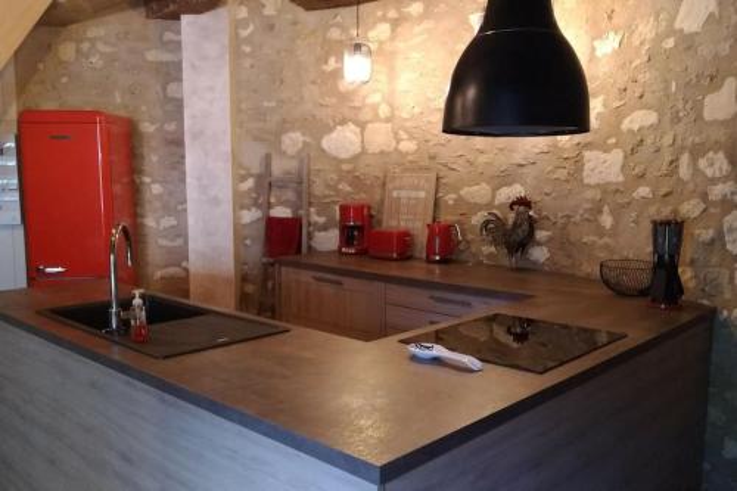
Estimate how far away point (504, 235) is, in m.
3.055
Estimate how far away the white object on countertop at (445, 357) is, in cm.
156.1
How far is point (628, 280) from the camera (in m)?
2.467
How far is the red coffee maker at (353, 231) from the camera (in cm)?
369.5
